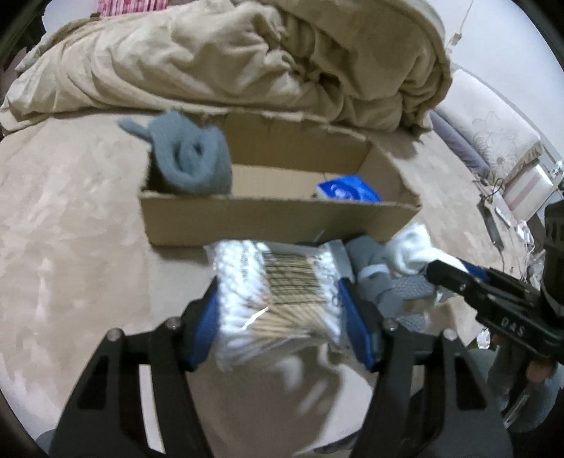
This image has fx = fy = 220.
Find an open cardboard box. Give the pixel, then the depth in mm.
Answer:
(x=275, y=220), 152 mm
How much farther away does the rumpled beige duvet near (x=225, y=59) sit than point (x=154, y=204)?
Answer:
132 mm
what is distance of point (x=139, y=262) to the camera
Answer:
148 mm
